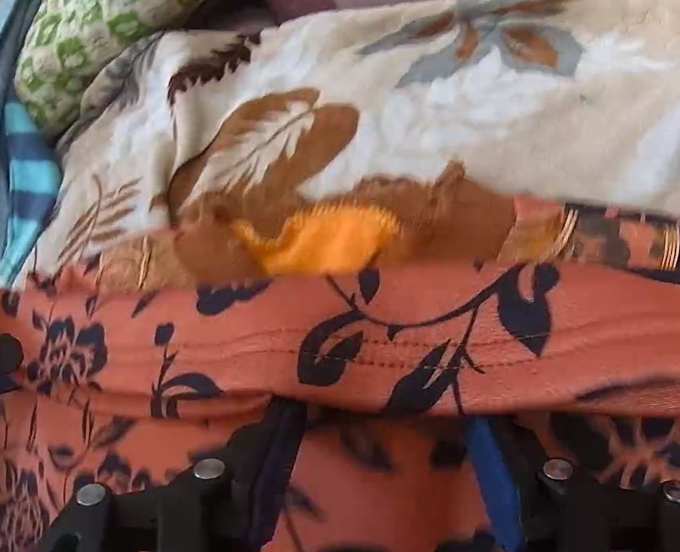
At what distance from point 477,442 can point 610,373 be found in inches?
1.47

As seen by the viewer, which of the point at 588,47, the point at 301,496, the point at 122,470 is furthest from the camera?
the point at 588,47

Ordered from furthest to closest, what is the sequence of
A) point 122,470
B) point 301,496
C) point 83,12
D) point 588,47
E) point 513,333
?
point 83,12 > point 588,47 > point 122,470 > point 301,496 > point 513,333

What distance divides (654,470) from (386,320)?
9.3cm

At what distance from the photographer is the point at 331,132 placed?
0.780 ft

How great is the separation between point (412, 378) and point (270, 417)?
1.50 inches

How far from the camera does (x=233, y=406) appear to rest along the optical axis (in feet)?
0.430

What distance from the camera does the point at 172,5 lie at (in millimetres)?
321

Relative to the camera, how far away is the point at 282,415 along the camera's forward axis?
4.08 inches

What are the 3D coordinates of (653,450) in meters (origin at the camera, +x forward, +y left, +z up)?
(0.087, -0.089, -0.051)

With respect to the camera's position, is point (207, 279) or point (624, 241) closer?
point (624, 241)

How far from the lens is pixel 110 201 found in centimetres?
31.4

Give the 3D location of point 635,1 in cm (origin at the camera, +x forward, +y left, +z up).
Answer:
(17.6, -18.7, 18.4)

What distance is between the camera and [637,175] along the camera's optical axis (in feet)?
0.480

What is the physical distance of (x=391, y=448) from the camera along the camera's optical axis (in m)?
0.116

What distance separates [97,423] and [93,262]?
4.45 inches

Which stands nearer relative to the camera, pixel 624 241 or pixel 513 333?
pixel 513 333

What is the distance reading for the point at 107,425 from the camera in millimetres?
164

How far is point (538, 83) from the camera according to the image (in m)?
0.195

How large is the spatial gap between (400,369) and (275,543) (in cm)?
7.4

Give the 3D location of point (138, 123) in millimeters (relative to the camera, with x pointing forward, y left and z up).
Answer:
(355, 201, 148)

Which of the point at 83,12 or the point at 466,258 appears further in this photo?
the point at 83,12

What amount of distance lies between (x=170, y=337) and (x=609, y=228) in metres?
0.172
